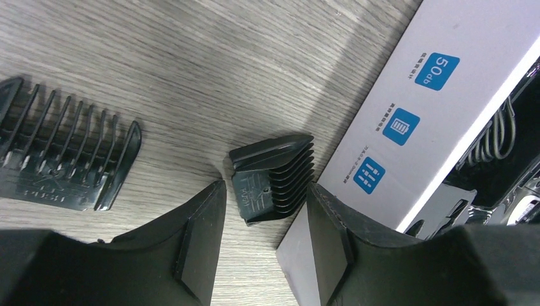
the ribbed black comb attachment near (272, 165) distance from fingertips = 14 mm
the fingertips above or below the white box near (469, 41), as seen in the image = below
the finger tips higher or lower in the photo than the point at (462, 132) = lower
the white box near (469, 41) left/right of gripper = right
